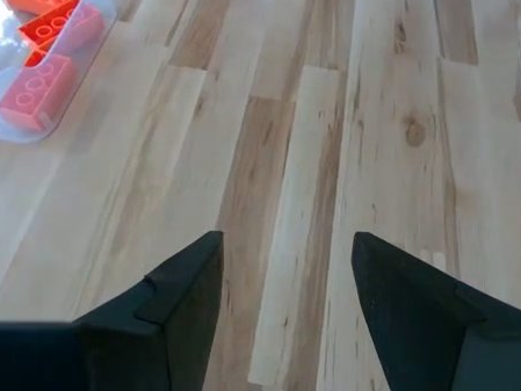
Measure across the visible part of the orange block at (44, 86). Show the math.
Physical size ≈ 6.5 cm
Edge pixels: (17, 126), (65, 57)
Size in pixels = √((65 - 17)² + (126 - 57)²) = 84 px
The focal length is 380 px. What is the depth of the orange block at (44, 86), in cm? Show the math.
Depth = focal length · physical size / size in pixels = 380 · 6.5 / 84 = 29.4 cm
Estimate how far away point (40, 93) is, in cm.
28.0
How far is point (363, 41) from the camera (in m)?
0.378
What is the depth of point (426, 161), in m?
0.317
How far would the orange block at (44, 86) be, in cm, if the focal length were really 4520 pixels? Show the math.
Depth = focal length · physical size / size in pixels = 4520 · 6.5 / 84 = 349.8 cm
